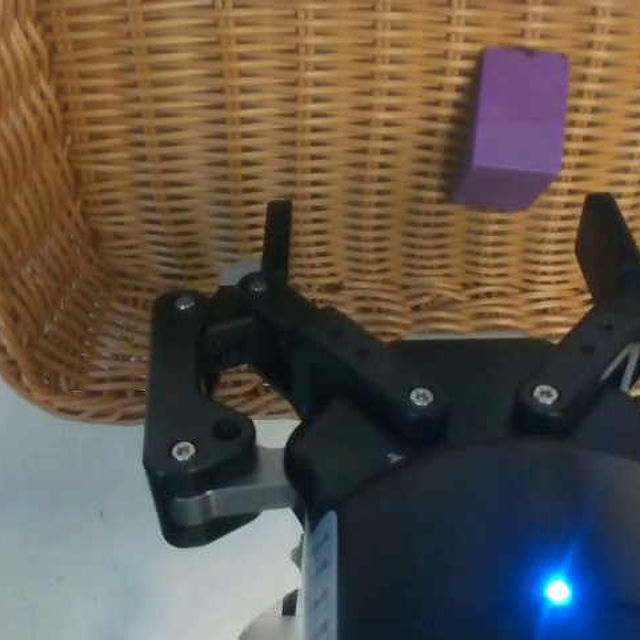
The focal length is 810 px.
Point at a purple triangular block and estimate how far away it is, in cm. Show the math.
Location: (512, 127)
Edges: (500, 210), (533, 51)
Size in pixels = √((533 - 500)² + (210 - 51)²) = 162 px
True size ≈ 6.0 cm
Depth = focal length × true size / size in pixels = 810 × 6.0 / 162 = 30.0 cm
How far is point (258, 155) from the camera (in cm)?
30.2
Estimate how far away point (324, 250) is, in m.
0.330
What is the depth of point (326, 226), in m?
0.323
